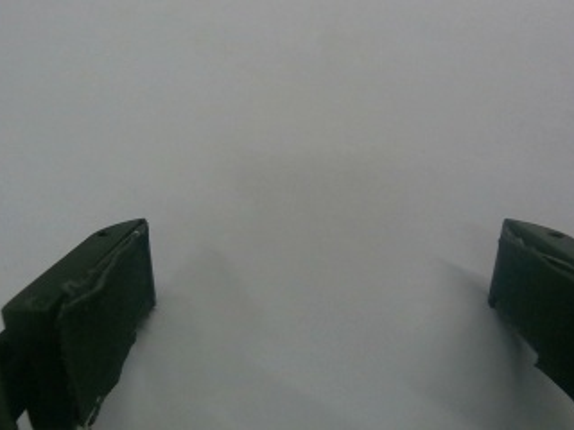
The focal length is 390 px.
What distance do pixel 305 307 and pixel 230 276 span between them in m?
0.022

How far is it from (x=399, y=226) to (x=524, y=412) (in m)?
0.054

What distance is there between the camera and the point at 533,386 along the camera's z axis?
0.090 m

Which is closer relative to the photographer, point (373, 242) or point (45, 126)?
point (373, 242)

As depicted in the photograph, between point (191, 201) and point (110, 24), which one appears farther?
point (110, 24)

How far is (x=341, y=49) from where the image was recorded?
0.174 metres

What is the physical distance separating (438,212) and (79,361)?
100 millimetres

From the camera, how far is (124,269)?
0.076 metres

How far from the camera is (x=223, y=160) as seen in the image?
132mm

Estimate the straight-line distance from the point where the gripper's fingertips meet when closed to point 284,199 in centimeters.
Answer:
1.8

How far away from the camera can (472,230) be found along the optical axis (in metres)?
0.115

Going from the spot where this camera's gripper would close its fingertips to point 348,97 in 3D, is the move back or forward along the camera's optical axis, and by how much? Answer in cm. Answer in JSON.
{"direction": "forward", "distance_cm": 4.0}

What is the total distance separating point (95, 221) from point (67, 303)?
6.5 centimetres

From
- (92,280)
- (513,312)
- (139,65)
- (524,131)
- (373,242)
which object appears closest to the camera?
(92,280)

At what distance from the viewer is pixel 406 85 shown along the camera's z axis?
0.157 m

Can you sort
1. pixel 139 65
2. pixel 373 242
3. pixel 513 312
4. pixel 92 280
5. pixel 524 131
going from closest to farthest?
pixel 92 280
pixel 513 312
pixel 373 242
pixel 524 131
pixel 139 65

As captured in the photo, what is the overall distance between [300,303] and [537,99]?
12.7 centimetres

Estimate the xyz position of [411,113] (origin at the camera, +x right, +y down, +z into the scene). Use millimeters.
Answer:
(47, -38, 147)

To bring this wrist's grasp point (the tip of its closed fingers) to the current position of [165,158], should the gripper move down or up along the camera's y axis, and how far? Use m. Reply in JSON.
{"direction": "up", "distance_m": 0.026}

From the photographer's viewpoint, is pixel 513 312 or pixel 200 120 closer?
pixel 513 312

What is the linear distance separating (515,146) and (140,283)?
0.129 meters

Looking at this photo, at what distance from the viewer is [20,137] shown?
0.141 m

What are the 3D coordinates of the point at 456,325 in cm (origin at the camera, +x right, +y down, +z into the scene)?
(4.2, 2.8, 9.7)

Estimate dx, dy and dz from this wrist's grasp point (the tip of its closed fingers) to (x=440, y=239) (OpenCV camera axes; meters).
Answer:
(0.035, 0.001, 0.000)

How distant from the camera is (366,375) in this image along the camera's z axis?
9.0 cm

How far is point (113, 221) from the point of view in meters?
0.117

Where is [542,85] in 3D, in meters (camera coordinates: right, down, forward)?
(0.103, -0.053, 0.156)
